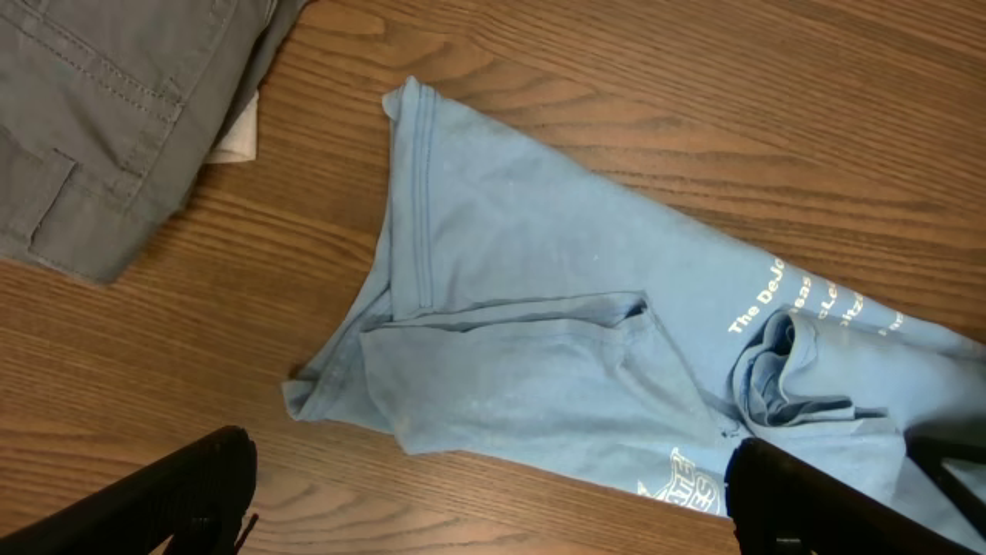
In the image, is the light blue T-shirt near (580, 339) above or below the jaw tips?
above
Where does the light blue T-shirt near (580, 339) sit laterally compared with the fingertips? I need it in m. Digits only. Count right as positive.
+0.052
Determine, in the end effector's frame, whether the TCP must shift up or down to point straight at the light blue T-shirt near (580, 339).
down
